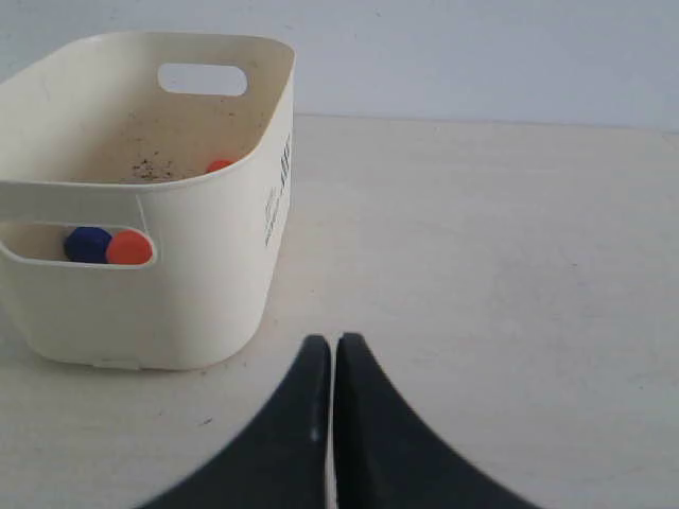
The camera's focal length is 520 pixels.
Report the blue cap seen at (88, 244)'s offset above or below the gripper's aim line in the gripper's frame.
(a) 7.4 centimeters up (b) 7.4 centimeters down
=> (b)
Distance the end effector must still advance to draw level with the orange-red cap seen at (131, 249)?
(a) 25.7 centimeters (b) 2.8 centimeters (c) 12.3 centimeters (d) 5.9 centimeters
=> (a)
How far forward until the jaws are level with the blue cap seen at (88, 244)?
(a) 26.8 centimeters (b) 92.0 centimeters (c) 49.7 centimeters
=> (a)
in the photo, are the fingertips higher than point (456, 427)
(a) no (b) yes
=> (b)
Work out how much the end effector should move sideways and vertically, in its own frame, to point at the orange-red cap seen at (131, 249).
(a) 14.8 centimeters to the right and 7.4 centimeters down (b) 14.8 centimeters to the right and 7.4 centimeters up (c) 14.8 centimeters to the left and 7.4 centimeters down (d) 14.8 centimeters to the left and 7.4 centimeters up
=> (c)
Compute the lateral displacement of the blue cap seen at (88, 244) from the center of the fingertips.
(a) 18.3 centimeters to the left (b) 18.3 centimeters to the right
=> (a)
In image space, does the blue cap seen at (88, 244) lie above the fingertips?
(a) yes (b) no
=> (a)
